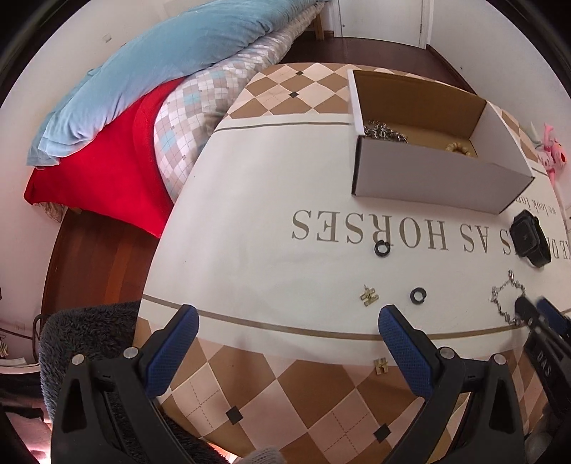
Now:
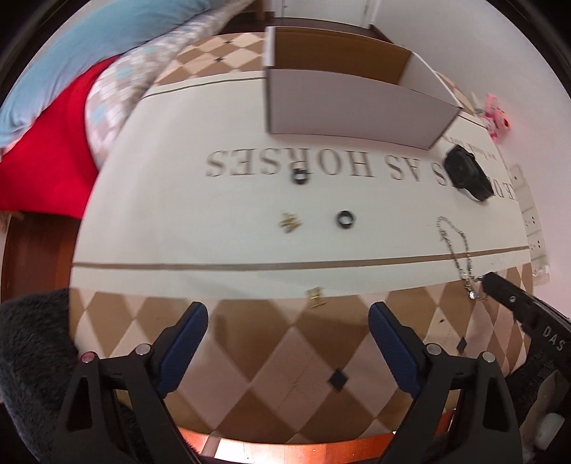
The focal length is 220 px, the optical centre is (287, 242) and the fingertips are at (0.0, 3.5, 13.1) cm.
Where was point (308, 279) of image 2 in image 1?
[378, 350]
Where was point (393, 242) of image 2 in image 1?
[455, 318]
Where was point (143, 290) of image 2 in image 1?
[220, 339]
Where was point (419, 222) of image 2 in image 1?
[482, 296]
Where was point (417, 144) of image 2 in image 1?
[489, 209]
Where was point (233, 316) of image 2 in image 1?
[304, 374]
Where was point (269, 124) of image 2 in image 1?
[354, 186]
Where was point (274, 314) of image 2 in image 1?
[342, 377]
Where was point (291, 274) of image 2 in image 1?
[363, 344]
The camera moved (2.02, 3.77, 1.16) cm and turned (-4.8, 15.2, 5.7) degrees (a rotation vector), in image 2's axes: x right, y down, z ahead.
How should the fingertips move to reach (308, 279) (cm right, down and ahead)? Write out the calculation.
Match in image 1: (378, 350)
Lens distortion: too large to triangulate
Depth by eye: about 14.9 cm
Right of the camera = (x - centre x) * depth / focal length = (308 - 287) * 14.9 / 220 = 1.4 cm
Down from the camera = (y - centre y) * depth / focal length = (279 - 242) * 14.9 / 220 = 2.5 cm
From the fingertips = (right, down, depth) - fingertips = (1.4, 2.5, 14.9) - (0.0, 3.5, 13.1) = (1.4, -1.0, 1.8) cm
Between the fingers? no
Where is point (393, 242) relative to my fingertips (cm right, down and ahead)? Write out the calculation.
Match in image 1: (455, 318)
Lens distortion: too large to triangulate
Depth by eye: about 16.0 cm
Right of the camera: about 8.4 cm
Down from the camera: about 0.0 cm
From the fingertips = (right, down, depth) - fingertips = (8.4, 0.0, 16.0) - (0.0, 3.5, 13.1) = (8.4, -3.5, 2.9) cm
Between the fingers? no
